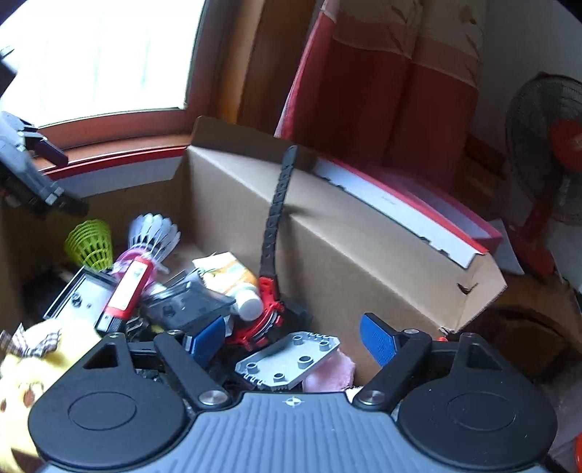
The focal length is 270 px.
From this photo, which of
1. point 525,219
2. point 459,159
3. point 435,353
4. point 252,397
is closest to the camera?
point 252,397

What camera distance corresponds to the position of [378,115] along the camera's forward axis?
491 mm

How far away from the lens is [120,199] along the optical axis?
265 millimetres

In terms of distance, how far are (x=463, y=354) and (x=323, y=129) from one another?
1.762ft

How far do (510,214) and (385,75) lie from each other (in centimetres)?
62.3

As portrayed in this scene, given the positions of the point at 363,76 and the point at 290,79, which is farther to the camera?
the point at 363,76

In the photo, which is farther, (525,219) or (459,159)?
(525,219)

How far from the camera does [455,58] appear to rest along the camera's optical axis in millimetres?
377

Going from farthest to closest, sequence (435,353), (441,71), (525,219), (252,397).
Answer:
(525,219) → (441,71) → (435,353) → (252,397)

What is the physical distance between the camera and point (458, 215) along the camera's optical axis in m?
0.460

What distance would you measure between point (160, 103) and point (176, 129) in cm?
6.6

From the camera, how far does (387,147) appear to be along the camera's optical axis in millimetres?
534

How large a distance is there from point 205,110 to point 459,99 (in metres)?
0.524

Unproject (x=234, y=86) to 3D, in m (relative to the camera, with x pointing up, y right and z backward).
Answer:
(0.282, -0.104, -0.389)

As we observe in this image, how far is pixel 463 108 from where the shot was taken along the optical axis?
0.432 meters

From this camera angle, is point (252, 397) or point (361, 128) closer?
point (252, 397)

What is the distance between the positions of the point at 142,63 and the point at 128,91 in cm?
5.9

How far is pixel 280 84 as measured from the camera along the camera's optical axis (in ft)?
1.299

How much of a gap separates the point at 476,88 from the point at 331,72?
0.316 m

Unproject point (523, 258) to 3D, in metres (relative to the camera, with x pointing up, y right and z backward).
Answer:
(-0.015, 0.618, -0.542)

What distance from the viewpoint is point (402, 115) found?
0.488 meters

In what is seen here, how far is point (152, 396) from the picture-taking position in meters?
0.051

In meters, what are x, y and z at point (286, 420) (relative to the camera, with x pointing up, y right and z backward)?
(-0.035, -0.002, -0.049)
